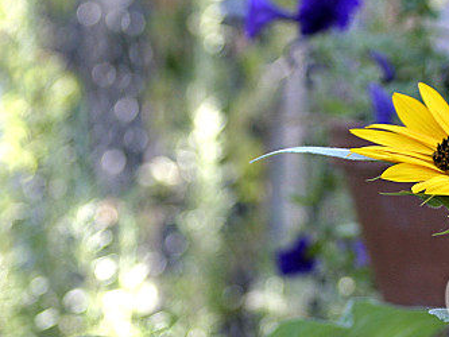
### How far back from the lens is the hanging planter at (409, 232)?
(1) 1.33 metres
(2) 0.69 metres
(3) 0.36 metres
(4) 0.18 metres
1

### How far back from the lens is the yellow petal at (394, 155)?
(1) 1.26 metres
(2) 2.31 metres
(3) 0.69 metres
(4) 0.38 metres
3

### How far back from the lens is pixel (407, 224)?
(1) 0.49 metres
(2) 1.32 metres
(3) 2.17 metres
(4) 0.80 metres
2

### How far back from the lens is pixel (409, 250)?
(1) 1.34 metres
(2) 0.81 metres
1

